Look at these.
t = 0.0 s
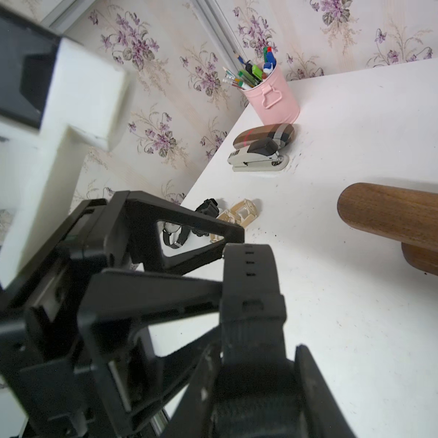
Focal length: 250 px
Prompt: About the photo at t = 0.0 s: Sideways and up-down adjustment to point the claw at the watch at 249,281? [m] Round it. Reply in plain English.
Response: 0.00 metres to the left and 0.02 metres up, then it's aligned.

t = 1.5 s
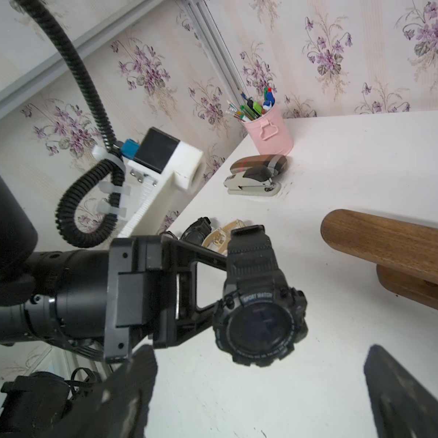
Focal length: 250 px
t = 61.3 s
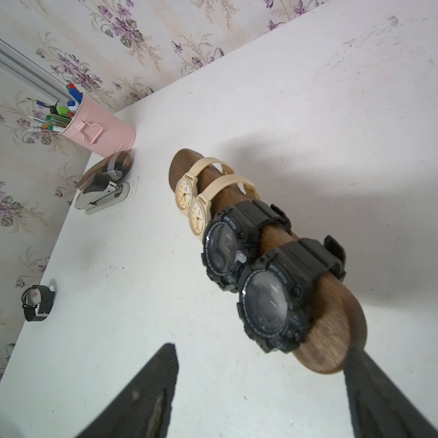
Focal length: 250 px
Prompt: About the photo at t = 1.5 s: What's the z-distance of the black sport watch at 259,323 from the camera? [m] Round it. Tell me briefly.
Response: Around 0.13 metres.

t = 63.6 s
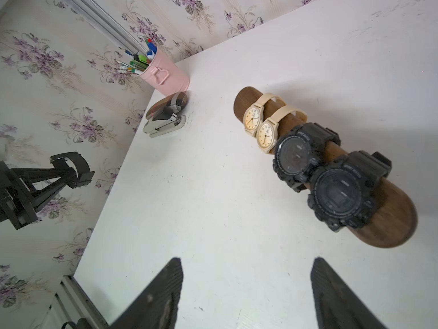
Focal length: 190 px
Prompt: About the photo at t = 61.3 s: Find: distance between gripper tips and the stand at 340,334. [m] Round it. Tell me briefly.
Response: About 0.06 metres.

